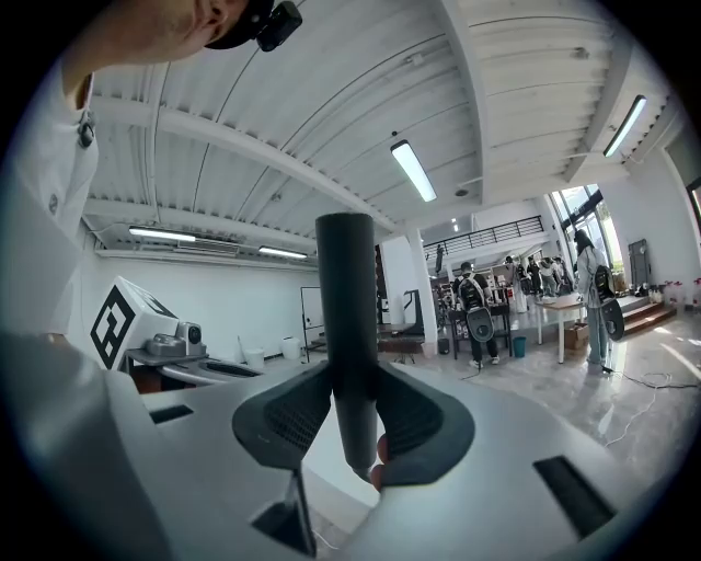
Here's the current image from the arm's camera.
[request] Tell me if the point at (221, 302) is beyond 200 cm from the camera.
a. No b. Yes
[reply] b
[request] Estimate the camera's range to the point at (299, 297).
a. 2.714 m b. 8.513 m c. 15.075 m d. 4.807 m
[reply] d
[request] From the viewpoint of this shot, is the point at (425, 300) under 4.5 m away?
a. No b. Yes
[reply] b
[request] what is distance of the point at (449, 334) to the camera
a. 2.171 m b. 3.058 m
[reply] b
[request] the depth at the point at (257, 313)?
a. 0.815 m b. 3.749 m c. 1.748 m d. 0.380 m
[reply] b
